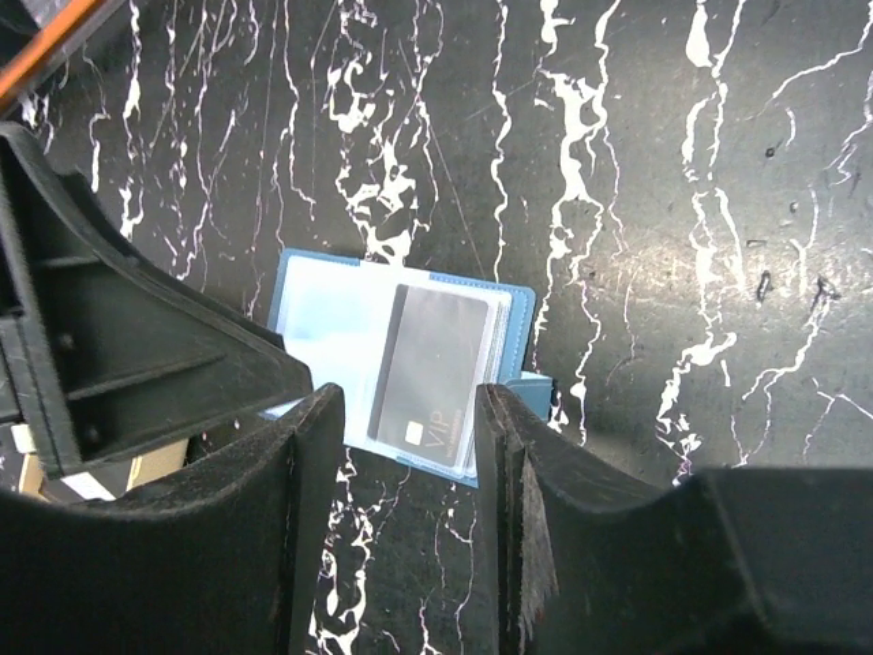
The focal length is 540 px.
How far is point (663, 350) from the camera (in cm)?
24.1
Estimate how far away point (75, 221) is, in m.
0.153
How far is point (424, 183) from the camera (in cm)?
29.0
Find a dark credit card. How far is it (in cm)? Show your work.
Location: (426, 385)
Edges: (412, 453), (445, 293)
Span in the image = √((445 − 412)² + (453 − 293)²) = 163 px
Physical span ≈ 8.5 cm
Depth = focal length × physical span / span in the image = 540 × 8.5 / 163 = 28.2 cm
